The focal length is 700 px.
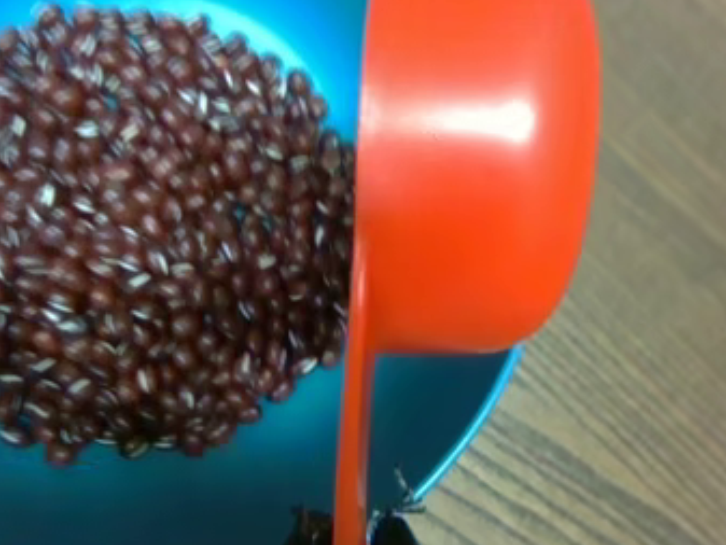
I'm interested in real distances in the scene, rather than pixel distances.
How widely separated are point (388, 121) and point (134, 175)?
10.5 centimetres

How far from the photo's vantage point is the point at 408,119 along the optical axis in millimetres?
84

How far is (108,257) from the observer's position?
0.17 metres

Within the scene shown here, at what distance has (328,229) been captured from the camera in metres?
0.18

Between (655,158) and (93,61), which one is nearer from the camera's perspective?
(93,61)

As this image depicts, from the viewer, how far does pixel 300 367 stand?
0.18 m

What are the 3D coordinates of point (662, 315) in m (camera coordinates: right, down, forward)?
(0.115, 0.017, 0.265)

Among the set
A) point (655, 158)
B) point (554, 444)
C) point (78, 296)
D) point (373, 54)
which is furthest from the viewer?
point (655, 158)

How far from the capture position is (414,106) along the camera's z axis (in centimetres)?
8.4

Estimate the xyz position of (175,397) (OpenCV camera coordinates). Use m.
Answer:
(-0.045, 0.030, 0.168)

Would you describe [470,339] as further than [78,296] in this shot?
No

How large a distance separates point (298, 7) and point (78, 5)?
5.6cm

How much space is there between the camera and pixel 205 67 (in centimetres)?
18.1

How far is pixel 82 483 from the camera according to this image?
15.7 centimetres

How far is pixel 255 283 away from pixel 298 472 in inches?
1.87

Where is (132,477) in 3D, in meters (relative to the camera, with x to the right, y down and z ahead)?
(-0.053, 0.047, 0.161)

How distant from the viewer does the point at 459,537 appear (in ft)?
0.76

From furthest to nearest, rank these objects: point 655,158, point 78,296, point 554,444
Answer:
point 655,158 → point 554,444 → point 78,296

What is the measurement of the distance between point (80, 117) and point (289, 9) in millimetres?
59

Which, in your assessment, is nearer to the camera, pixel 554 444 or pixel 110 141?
pixel 110 141

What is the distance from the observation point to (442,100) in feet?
0.28

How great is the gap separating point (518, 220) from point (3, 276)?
0.13 m

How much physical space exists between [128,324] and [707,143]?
0.24m
